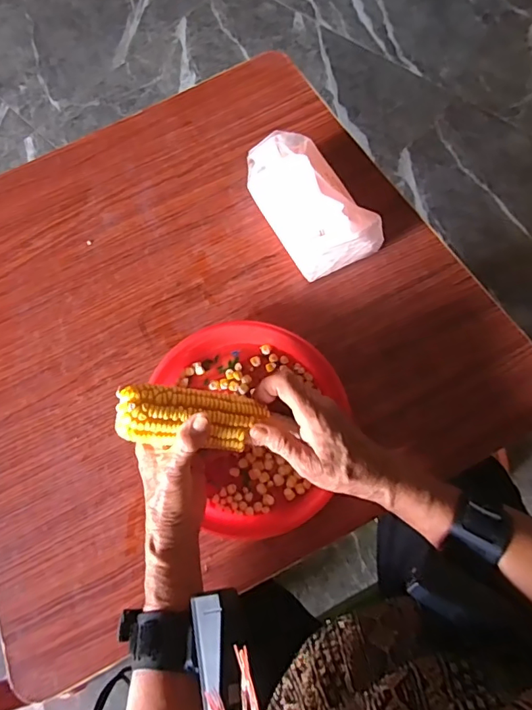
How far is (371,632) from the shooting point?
1.437 ft

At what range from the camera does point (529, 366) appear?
51.0cm

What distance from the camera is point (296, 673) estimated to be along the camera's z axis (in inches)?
18.00

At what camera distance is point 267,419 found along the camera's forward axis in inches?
16.95

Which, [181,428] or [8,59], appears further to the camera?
[8,59]

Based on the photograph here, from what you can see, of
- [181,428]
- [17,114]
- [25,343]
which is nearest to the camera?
[181,428]

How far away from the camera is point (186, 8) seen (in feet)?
4.415

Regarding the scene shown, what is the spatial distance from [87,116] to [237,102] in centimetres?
82.0

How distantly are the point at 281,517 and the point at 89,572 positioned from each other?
0.189 meters

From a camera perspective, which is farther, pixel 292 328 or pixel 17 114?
pixel 17 114

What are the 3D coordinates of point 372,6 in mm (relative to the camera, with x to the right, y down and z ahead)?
(334, -1103, 1394)

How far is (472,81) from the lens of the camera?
130.3 cm

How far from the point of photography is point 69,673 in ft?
1.412

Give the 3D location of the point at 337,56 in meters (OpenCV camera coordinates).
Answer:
(0.206, -0.880, 1.304)

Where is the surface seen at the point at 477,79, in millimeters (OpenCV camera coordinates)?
(589, -783, 1313)

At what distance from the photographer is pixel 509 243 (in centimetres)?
112.5

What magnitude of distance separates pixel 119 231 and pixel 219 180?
149 millimetres

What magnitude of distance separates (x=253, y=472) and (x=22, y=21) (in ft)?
5.508

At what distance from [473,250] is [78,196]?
2.985ft

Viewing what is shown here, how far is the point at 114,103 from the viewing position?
1.212 meters

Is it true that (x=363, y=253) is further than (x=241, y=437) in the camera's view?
Yes

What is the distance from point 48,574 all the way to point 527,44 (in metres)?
1.805

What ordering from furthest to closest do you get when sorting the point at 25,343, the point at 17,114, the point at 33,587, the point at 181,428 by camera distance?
the point at 17,114
the point at 25,343
the point at 33,587
the point at 181,428
